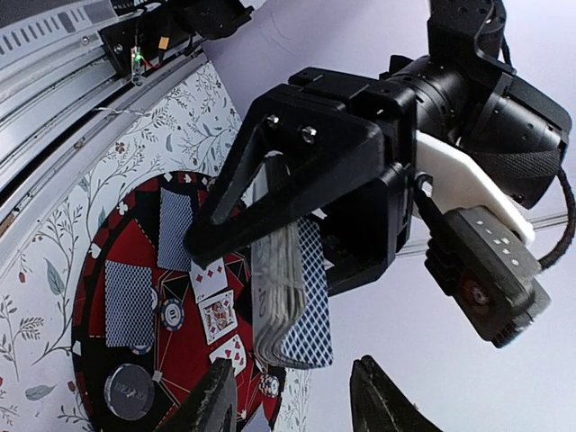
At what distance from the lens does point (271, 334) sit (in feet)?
0.308

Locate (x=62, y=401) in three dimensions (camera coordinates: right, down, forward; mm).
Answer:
(-194, 161, 178)

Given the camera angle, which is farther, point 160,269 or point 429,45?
point 160,269

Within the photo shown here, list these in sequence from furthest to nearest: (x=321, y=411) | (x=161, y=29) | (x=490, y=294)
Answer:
(x=321, y=411) → (x=161, y=29) → (x=490, y=294)

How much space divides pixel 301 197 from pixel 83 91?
0.300 metres

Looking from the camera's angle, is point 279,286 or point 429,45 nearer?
point 279,286

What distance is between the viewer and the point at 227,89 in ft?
2.060

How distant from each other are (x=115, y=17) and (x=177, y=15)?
86mm

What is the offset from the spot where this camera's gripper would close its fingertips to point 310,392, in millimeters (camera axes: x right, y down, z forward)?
(54, 402, 596)

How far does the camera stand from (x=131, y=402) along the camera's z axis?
238mm

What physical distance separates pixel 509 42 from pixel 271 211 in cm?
67.6

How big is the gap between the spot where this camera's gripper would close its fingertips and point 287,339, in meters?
0.014

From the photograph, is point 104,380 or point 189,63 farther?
point 189,63

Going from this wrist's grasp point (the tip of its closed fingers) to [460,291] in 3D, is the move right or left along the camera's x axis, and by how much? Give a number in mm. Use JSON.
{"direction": "right", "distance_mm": 67}

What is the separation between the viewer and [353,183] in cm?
10.7

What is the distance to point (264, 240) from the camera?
109 millimetres

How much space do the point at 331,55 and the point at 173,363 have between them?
23.38 inches

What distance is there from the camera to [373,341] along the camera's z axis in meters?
0.737

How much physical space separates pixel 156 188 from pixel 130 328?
0.557 feet

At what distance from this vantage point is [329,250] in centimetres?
15.5

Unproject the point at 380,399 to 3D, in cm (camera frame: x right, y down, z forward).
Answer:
(2.5, 5.0, 7.0)

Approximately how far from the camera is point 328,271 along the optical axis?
0.146 metres

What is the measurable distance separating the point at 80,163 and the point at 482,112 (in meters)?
0.337

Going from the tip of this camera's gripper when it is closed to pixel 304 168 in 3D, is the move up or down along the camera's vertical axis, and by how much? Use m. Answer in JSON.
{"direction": "up", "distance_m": 0.068}

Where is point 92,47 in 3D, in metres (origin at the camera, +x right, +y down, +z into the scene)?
(-0.226, -0.191, 0.266)

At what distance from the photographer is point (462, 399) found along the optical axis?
1.762 feet

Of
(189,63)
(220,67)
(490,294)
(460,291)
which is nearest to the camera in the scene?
(490,294)
